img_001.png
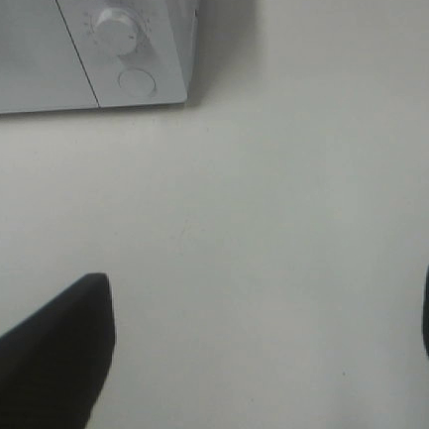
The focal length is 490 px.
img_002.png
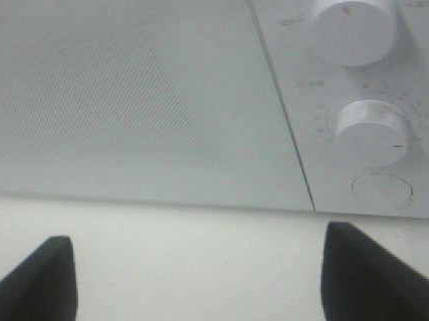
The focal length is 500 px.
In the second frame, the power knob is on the right.
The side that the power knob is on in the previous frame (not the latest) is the left.
